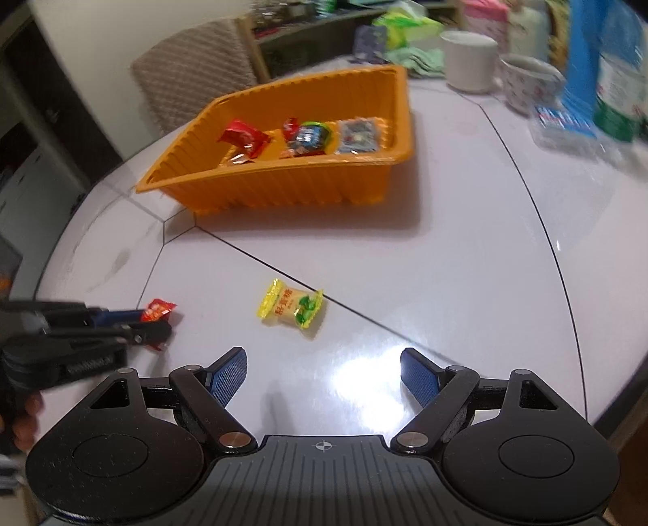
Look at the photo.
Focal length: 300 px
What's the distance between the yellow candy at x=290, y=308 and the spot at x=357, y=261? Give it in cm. 6.5
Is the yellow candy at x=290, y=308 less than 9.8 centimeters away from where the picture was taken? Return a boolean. False
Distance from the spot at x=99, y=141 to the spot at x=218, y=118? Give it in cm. 279.5
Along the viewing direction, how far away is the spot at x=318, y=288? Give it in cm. 23.0
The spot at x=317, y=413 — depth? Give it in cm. 17.9
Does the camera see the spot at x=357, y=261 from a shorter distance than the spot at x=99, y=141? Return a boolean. True
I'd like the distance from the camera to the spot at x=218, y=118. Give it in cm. 36.7
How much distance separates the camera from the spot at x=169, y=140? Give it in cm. 50.5
